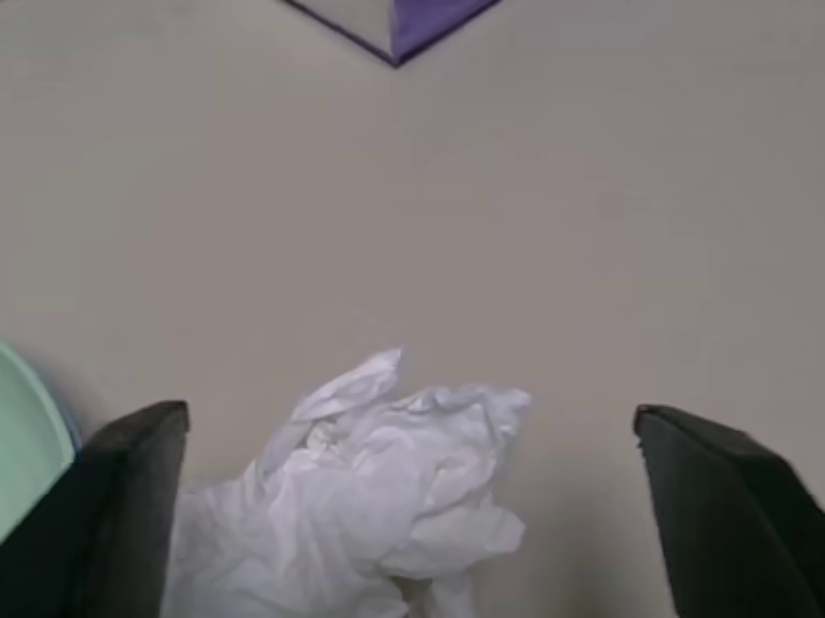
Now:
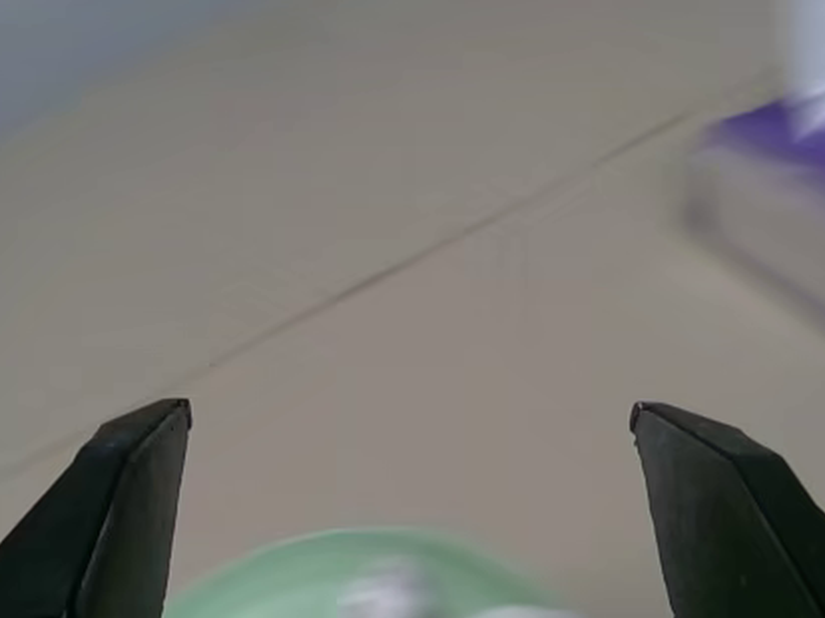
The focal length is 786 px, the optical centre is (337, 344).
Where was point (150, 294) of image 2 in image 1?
out of view
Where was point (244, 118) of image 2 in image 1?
out of view
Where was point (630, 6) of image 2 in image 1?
out of view
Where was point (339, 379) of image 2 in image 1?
out of view
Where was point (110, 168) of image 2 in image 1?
out of view
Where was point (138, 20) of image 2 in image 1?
out of view
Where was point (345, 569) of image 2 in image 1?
out of view
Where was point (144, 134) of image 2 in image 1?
out of view
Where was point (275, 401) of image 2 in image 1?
out of view
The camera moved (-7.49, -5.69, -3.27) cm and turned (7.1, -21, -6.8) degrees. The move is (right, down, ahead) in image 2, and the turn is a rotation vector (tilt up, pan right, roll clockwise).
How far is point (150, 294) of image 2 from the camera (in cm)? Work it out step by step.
Same point in image 1: out of view, so can't triangulate
Depth by eye ≈ 53.2 cm
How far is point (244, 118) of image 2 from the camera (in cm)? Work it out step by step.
Same point in image 1: out of view, so can't triangulate
Depth by eye ≈ 67.9 cm
